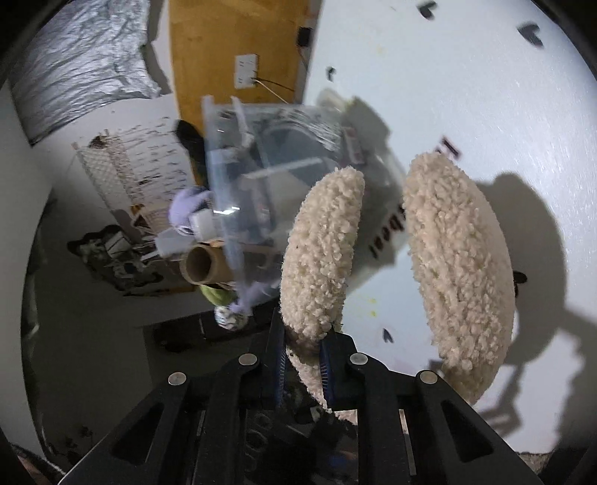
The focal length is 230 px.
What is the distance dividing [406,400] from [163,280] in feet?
7.81

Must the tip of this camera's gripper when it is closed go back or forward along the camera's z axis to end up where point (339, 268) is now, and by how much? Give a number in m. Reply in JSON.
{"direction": "back", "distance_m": 0.030}

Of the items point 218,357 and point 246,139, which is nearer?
point 246,139

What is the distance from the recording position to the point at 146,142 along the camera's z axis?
0.85 m

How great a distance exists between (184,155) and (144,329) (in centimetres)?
203.5

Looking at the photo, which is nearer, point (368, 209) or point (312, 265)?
point (312, 265)

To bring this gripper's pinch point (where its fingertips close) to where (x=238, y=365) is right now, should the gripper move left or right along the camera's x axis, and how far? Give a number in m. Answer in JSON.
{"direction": "left", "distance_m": 0.023}

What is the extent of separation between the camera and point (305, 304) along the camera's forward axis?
0.10 metres

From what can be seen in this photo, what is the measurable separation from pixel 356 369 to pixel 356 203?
7.0 cm

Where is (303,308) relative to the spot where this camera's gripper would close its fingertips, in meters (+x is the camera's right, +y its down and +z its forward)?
(0.000, -0.014, -0.032)

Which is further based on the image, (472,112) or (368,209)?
(368,209)

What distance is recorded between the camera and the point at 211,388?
0.216 feet

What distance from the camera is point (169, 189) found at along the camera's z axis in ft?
3.86

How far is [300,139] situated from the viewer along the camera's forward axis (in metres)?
0.28

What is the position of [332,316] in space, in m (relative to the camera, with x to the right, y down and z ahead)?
(0.014, 0.026, 0.099)

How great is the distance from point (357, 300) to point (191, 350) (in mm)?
2359

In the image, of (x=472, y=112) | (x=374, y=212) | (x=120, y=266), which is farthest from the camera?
(x=120, y=266)

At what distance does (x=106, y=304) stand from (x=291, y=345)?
2.82 m

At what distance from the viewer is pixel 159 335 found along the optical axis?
209.9 cm

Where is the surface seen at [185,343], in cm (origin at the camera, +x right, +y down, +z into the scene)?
(-126.9, 94.5, 217.8)

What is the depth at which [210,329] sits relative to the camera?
228.7cm

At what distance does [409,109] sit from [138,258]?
191.3 cm

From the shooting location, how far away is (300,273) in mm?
100

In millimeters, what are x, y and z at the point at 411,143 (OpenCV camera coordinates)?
(131, -135, 227)

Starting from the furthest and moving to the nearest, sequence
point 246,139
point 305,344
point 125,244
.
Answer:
1. point 125,244
2. point 246,139
3. point 305,344

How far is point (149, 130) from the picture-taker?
2.648 feet

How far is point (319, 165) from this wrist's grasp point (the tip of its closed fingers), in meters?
0.21
